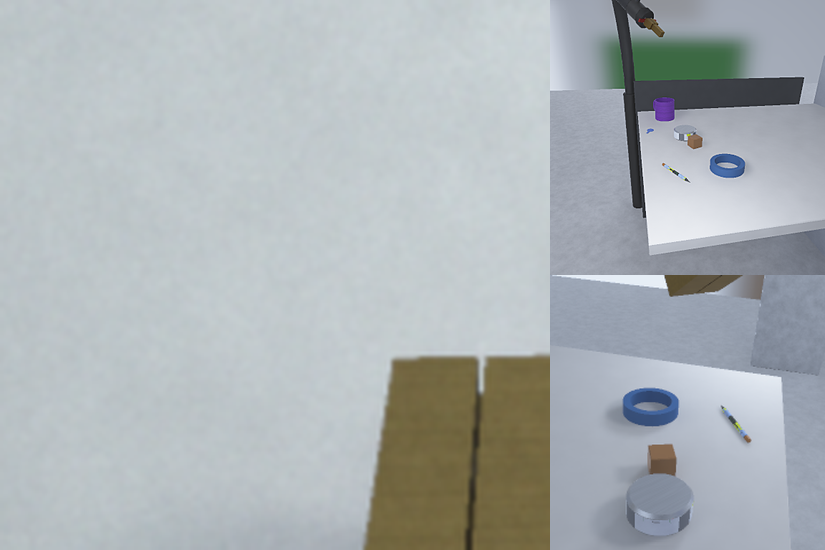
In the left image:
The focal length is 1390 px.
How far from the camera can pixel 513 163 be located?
568 millimetres

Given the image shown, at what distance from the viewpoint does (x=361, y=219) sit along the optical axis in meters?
0.57

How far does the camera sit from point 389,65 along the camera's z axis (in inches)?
23.39

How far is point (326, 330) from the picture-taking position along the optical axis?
55.7cm
